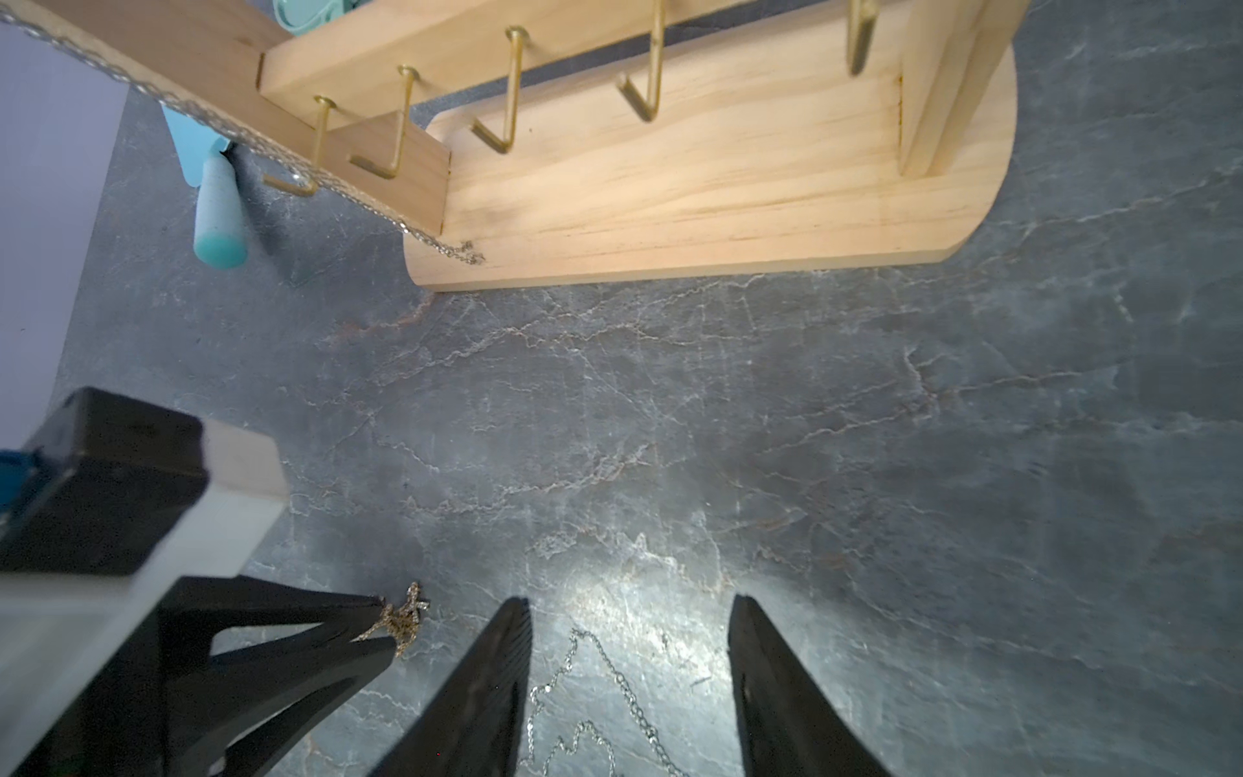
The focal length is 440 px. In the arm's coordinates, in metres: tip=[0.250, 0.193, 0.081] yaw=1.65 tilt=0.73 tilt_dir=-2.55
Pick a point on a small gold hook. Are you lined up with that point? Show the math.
Small gold hook: at (515, 33)
Spot straight below the gripper: (705, 557)
Gap right in the picture: about -0.025 m
Gap up in the picture: about 0.134 m
Picture right, in the arm's axes = (cos(yaw), sin(yaw)) = (cos(1.65), sin(1.65)) = (-0.079, 0.997)
Picture up, in the arm's axes = (-sin(yaw), cos(yaw)) = (-0.997, -0.079)
Move = gap right * picture right + gap up * picture up = -0.025 * (-0.079, 0.997) + 0.134 * (-0.997, -0.079) = (-0.132, -0.036) m
New position = tip + move = (0.250, 0.193) + (-0.132, -0.036) = (0.118, 0.157) m
Distance to move = sqrt((-0.132)^2 + (-0.036)^2) = 0.137 m
Lined up (within 0.02 m)? 0.137 >= 0.02, so no
